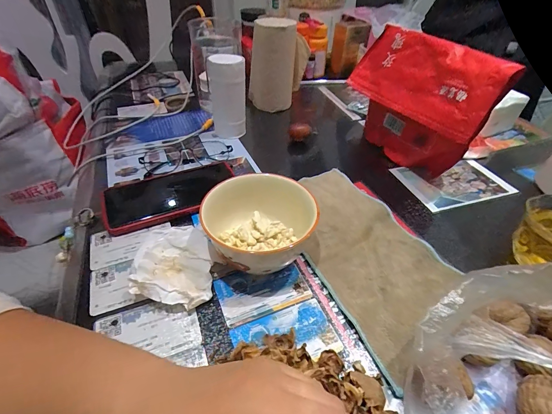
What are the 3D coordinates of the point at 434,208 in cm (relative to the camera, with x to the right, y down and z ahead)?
(21.2, 0.2, 40.8)

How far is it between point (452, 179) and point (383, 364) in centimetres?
32.0

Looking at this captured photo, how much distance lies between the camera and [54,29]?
2.736 feet

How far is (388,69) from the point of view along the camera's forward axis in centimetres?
45.7

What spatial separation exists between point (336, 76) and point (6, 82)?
0.68 meters

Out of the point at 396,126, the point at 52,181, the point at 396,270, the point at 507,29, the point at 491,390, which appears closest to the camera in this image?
the point at 491,390

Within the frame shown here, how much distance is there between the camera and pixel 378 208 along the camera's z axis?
38.6 cm

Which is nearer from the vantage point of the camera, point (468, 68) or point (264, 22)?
point (468, 68)

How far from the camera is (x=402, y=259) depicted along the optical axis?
0.33 m

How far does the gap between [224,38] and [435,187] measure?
18.09 inches

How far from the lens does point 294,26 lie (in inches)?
20.33

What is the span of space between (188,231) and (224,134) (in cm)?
24.2

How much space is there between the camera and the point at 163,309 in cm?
28.6

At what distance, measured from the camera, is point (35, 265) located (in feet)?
2.39

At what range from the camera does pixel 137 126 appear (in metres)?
0.55

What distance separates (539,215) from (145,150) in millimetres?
535

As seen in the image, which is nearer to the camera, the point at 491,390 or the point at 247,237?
the point at 491,390

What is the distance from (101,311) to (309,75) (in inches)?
25.58

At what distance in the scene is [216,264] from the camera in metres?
0.32

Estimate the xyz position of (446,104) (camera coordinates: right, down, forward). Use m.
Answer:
(0.215, -0.129, 0.382)

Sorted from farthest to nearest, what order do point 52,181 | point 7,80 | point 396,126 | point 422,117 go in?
point 52,181, point 7,80, point 396,126, point 422,117

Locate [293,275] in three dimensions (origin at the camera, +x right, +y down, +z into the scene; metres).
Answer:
(0.018, 0.073, 0.319)

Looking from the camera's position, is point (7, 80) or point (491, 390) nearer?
point (491, 390)
